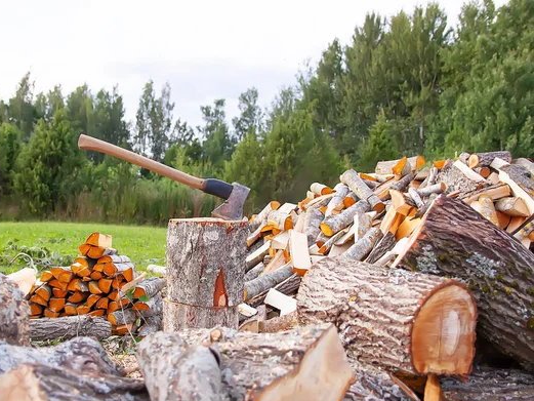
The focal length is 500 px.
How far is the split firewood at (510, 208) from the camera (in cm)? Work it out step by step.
Edges: (495, 206), (527, 207)
Real size ≈ 35.3 cm
Apparent size = √((527 − 495)² + (207 − 206)²) = 32 px
Depth = focal length × real size ÷ apparent size = 500 × 35.3 ÷ 32 = 551.6 cm
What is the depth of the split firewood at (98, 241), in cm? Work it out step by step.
Edges: (86, 239), (112, 245)
Real size ≈ 23.0 cm
Apparent size = √((112 − 86)² + (245 − 239)²) = 27 px
Depth = focal length × real size ÷ apparent size = 500 × 23.0 ÷ 27 = 425.9 cm
